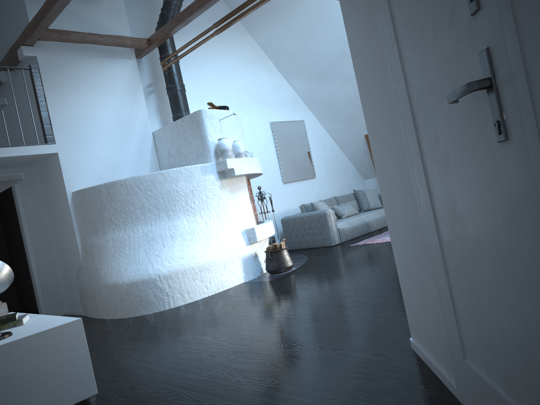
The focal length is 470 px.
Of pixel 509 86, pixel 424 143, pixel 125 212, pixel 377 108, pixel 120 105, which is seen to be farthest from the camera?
pixel 120 105

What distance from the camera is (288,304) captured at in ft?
13.9

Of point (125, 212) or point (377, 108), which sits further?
point (125, 212)

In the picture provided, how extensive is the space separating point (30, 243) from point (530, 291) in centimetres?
654

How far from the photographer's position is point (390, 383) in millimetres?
2209

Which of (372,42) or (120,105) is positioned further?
(120,105)

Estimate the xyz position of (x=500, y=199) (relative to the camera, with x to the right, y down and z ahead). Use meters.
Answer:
(0.58, -0.01, 1.17)

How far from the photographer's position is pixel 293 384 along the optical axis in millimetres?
2440

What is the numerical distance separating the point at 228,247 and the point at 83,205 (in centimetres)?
189

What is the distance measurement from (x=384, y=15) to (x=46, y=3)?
467 centimetres

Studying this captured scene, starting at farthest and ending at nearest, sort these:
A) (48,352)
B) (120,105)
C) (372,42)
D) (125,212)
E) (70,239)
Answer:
(120,105) → (70,239) → (125,212) → (48,352) → (372,42)

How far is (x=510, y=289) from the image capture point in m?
1.23

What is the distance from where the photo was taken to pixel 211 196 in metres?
5.96

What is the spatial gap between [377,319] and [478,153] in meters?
2.20

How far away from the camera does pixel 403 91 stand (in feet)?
5.77

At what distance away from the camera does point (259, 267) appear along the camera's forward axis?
20.8 feet

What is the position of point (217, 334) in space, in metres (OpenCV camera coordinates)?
(-0.43, 1.06, 3.76)

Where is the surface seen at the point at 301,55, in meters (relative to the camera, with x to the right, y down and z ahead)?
(0.60, -2.76, 8.78)

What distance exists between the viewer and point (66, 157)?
5.98 metres

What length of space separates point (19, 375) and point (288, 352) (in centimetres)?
154

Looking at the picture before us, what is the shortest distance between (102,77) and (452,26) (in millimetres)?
6073

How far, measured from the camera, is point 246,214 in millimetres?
6348
